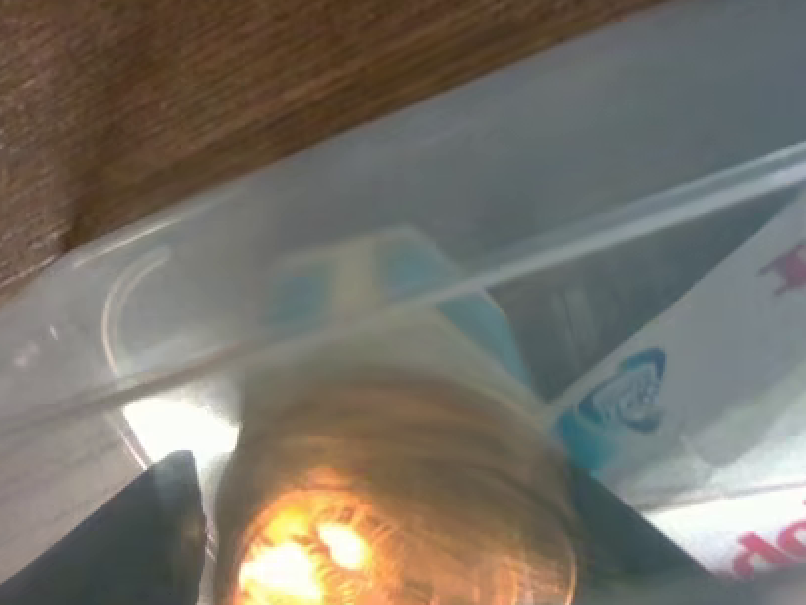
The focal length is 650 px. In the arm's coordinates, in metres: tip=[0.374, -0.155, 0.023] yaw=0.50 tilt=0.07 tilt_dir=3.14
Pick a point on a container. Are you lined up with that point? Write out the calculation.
Container: at (693, 205)
Spot straight below the gripper: (379, 361)
Offset right in the picture ≈ 0.052 m
Offset up in the picture ≈ 0.033 m
Picture right, in the arm's axes = (cos(yaw), sin(yaw)) = (cos(0.50), sin(0.50)) = (0.878, 0.479)
Picture up, in the arm's axes = (-sin(yaw), cos(yaw)) = (-0.479, 0.878)
Move = offset right × picture right + offset up × picture up = 0.052 × (0.878, 0.479) + 0.033 × (-0.479, 0.878) = (0.030, 0.054) m
New position = tip + move = (0.374, -0.155) + (0.030, 0.054) = (0.404, -0.101) m
Length of the move = √(0.030² + 0.054²) = 0.062 m
Lined up (within 0.02 m)? 0.062 ≥ 0.02, so no
